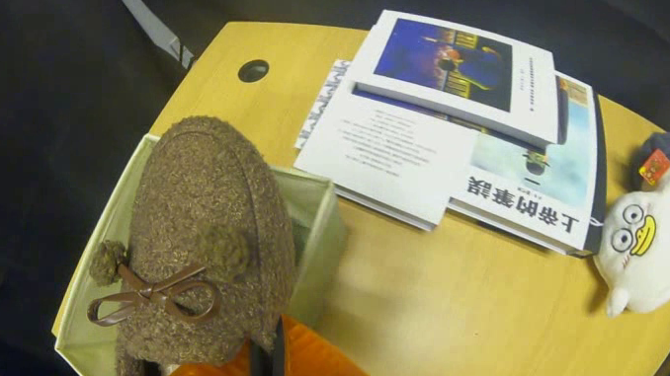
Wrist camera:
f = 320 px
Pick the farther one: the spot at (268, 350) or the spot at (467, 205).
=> the spot at (467, 205)
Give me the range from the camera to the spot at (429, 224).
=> 12.4 in
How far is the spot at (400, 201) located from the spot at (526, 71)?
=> 9.6 in
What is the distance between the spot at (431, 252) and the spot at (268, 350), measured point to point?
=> 11.4 in
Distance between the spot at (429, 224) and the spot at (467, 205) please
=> 1.8 in
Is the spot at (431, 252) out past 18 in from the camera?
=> no
